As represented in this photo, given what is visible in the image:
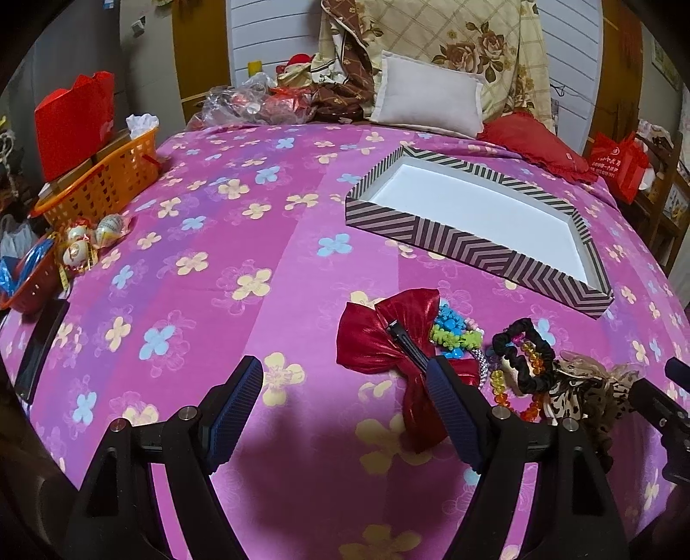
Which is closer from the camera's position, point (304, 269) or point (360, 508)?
point (360, 508)

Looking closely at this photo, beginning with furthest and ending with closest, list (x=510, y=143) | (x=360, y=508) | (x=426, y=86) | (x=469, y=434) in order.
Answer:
(x=426, y=86), (x=510, y=143), (x=360, y=508), (x=469, y=434)

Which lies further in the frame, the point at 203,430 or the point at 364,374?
the point at 364,374

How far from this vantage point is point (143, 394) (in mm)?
155

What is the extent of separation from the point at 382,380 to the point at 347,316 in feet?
0.17

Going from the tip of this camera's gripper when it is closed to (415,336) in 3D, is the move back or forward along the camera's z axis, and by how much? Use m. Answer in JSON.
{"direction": "forward", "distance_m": 0.031}

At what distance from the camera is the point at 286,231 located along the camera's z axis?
28.8 cm

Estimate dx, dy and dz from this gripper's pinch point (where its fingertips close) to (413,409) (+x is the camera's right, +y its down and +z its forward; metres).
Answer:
(0.040, 0.037, 0.012)

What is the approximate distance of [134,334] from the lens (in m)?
0.19

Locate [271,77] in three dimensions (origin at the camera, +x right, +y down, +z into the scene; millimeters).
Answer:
(-288, -829, 762)

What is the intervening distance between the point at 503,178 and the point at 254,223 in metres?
0.39

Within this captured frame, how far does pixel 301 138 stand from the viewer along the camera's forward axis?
0.54 metres

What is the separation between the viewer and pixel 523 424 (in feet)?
0.20

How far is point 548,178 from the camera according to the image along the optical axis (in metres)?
0.48

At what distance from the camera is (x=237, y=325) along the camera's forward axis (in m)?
0.20

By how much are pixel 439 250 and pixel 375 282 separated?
0.08 metres

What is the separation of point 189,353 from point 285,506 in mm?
137

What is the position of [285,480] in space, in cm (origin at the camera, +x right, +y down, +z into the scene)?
(-3.7, 11.7, 12.8)

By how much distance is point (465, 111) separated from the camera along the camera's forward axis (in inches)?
27.82

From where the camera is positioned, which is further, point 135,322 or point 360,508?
point 135,322

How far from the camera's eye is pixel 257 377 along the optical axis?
0.368 ft

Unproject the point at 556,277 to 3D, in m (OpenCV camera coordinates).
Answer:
(0.211, -0.012, 0.202)

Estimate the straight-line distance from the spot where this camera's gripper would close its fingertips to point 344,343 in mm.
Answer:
45

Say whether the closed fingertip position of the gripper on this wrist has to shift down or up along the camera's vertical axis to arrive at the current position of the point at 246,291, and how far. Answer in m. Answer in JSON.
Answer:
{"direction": "up", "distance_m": 0.032}

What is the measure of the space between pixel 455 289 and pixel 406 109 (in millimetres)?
797

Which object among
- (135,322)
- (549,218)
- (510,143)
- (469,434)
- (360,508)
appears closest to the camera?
(469,434)

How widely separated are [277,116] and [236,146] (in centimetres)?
30.3
